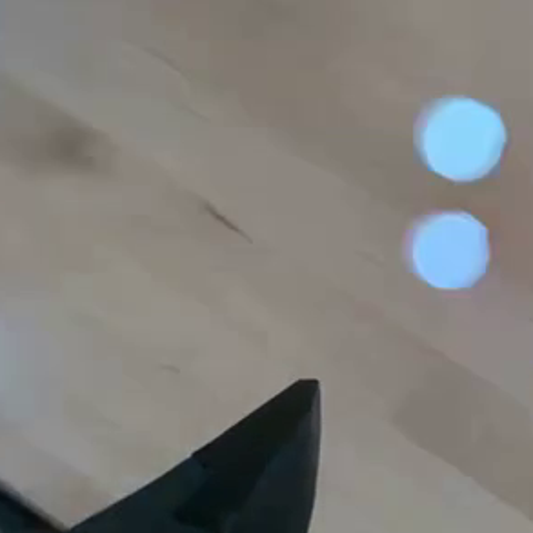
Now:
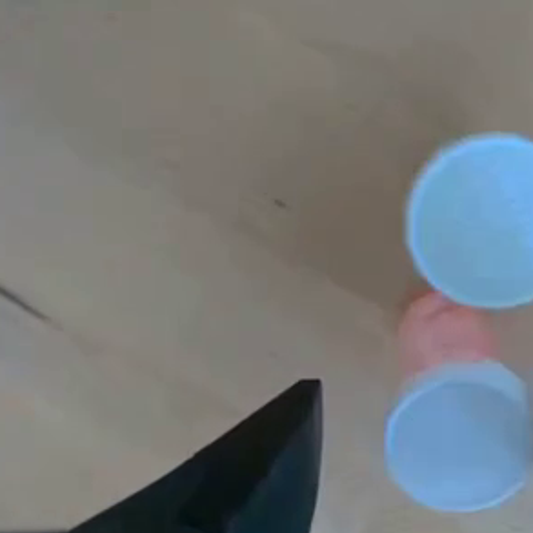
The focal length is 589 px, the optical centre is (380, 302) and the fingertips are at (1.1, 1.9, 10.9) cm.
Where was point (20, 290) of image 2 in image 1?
[233, 219]
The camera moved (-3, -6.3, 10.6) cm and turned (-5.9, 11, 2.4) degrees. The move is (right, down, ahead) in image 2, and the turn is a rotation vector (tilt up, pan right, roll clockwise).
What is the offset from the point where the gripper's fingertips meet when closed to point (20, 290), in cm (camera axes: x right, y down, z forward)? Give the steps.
Same point in image 1: (233, 219)
Lens distortion: small
With the camera's turn undone = (233, 219) rotated by (5.9, -11, -2.4) degrees = (95, 157)
Disparity in y = 157 - 290 = -133 px
Pixels from centre = 157 - 302 = -145 px
Depth = (focal length * move down - pixels from centre * move ahead) / disparity = (589 * (-6.3) - (-145) * 10.6) / (-133) = (-3710.7 - (-1537)) / (-133) = -2173.7 / (-133) = 16.3 cm
Right of the camera = (x - centre x) * depth / focal length = (20 - 380) * 16.3 / 589 = -10.0 cm
Down from the camera = (y - centre y) * depth / focal length = (290 - 302) * 16.3 / 589 = -0.3 cm
Offset = (right, down, depth) - fingertips = (-10.0, -0.3, 16.3) - (1.1, 1.9, 10.9) = (-11.1, -2.2, 5.4) cm
Between the fingers? no
